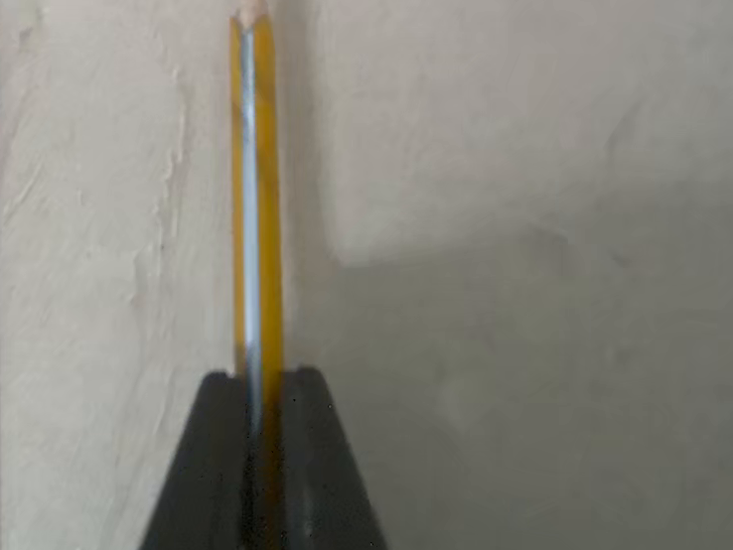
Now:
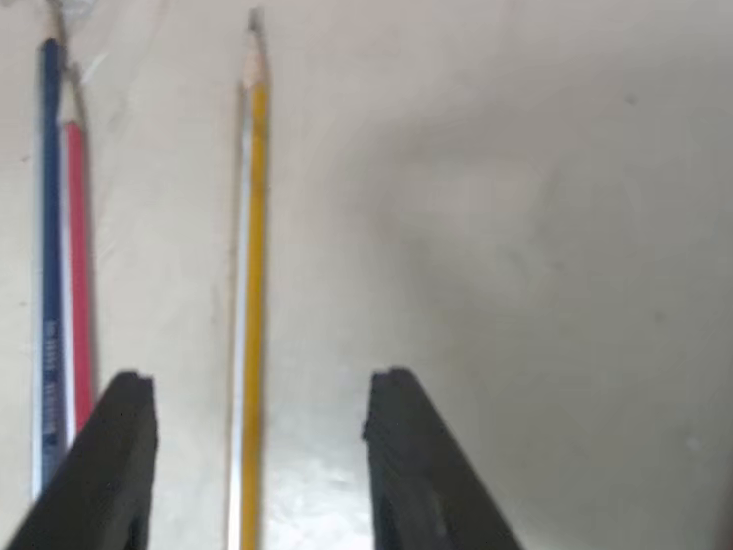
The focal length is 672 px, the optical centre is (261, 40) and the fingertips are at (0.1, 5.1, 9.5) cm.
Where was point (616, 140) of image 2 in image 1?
[725, 73]
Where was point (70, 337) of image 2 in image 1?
out of view
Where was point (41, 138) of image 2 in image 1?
out of view
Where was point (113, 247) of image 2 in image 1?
[19, 202]
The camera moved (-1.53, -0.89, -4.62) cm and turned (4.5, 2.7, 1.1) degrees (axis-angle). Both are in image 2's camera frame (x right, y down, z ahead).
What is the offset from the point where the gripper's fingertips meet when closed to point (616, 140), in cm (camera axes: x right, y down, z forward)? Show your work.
In image 1: (725, 73)
Lens distortion: small
Corrected for the turn = (725, 73) rotated by (-4.5, -2.7, -1.1) degrees = (683, 116)
Shift in x = 683 - 616 = 67 px
Pixels from centre = 683 - 261 = 422 px
Depth = (focal length × move right - pixels from centre × move ahead) / shift = (672 × (-1.53) - 422 × (-4.62)) / 67 = (-1028.16 - (-1949.64)) / 67 = 921.48 / 67 = 13.8 cm
Right of the camera ≈ 7.4 cm
Down from the camera ≈ 1.9 cm
Offset = (right, down, depth) - fingertips = (7.4, 1.9, 13.8) - (0.1, 5.1, 9.5) = (7.3, -3.2, 4.3) cm
Between the fingers? no
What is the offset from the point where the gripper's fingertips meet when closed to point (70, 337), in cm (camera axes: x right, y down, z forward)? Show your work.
In image 1: out of view, so can't triangulate
Estimated depth ≈ 16.8 cm
Right of the camera ≈ -4.8 cm
Down from the camera ≈ 6.9 cm
Offset = (right, down, depth) - fingertips = (-4.8, 6.9, 16.8) - (0.1, 5.1, 9.5) = (-4.9, 1.8, 7.3) cm
Between the fingers? no
